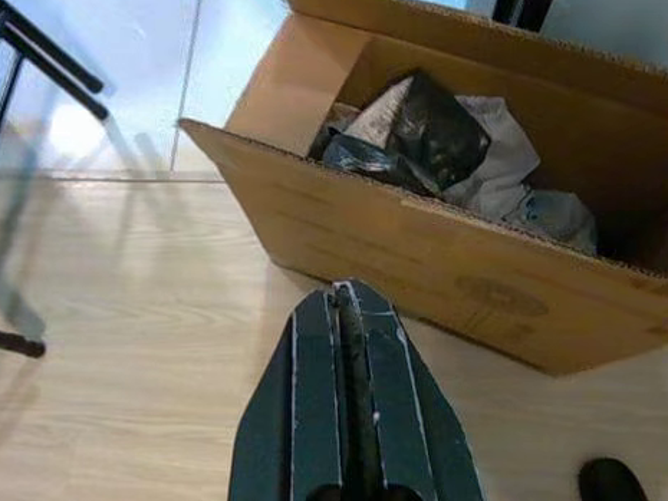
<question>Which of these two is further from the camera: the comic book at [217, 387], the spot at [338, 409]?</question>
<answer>There isn't a comic book in this view.</answer>
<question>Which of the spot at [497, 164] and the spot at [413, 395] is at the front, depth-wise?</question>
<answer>Out of the spot at [497, 164] and the spot at [413, 395], closest to the camera is the spot at [413, 395].</answer>
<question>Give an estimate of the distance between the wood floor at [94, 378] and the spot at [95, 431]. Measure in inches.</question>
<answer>distance from the wood floor at [94, 378] to the spot at [95, 431] is roughly 2.7in</answer>
